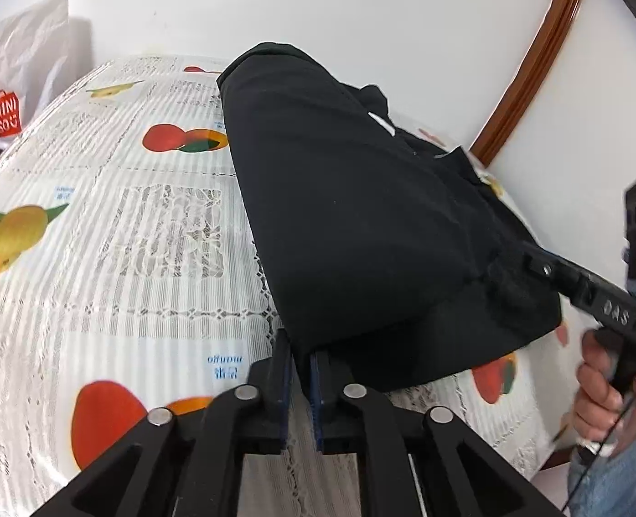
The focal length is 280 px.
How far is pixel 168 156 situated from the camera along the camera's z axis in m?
0.192

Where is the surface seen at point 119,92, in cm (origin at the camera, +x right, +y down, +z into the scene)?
(-22.9, -19.9, 22.7)

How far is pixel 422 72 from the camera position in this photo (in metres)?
0.472

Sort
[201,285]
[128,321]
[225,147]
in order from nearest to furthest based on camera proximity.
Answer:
[128,321] → [201,285] → [225,147]

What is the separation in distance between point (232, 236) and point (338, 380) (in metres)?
0.114

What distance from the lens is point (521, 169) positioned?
23.73 inches

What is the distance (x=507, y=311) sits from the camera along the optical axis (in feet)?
0.688

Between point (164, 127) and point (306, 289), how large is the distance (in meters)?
0.221

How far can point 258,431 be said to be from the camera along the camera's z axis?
6.6cm

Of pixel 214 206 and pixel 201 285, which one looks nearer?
pixel 201 285

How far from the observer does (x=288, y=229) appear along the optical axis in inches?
4.64

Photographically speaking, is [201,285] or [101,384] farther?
[201,285]

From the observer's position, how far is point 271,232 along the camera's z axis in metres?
0.121

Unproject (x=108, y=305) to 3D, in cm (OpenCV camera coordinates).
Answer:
(-10.0, 2.3, 10.6)

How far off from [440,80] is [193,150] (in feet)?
1.827

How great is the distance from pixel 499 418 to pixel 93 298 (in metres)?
0.269

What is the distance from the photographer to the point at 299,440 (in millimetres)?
106

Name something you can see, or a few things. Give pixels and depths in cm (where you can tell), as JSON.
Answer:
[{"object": "fruit-print cloth", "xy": [119, 245], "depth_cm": 12.9}, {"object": "white Miniso bag", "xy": [5, 112]}, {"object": "large black garment", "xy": [348, 199], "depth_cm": 12.5}]
